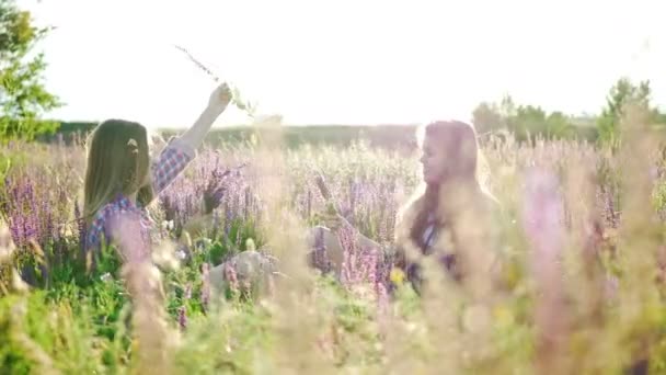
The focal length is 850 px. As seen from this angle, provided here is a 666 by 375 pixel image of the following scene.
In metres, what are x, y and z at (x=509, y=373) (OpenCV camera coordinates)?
(0.29, 0.31, 1.40)

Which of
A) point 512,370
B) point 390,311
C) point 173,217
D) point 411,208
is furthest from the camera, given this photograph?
point 173,217

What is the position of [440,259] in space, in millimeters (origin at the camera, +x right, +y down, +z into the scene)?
(485, 323, 3812)

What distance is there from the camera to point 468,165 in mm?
4559

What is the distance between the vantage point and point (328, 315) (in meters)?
1.67

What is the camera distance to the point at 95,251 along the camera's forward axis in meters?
4.14

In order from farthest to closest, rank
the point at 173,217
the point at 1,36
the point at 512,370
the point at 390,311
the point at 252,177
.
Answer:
the point at 1,36
the point at 252,177
the point at 173,217
the point at 390,311
the point at 512,370

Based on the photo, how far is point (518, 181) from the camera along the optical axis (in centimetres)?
548

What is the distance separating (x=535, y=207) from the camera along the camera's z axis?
1425mm

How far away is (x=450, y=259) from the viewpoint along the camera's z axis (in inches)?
159

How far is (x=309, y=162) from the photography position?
7.43 metres

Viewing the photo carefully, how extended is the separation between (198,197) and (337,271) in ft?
6.64

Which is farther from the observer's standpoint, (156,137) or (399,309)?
(156,137)

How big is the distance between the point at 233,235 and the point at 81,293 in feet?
4.66

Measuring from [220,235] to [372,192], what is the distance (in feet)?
4.32

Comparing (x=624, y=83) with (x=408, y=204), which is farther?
(x=408, y=204)

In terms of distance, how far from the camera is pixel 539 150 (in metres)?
8.77

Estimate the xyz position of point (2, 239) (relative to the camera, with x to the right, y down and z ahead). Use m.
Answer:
(-0.94, 0.15, 2.40)

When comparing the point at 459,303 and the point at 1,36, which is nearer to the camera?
the point at 459,303

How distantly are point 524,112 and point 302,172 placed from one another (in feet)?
105

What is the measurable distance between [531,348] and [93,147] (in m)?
3.80

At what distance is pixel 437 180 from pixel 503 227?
100 cm

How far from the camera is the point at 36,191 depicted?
6277 mm
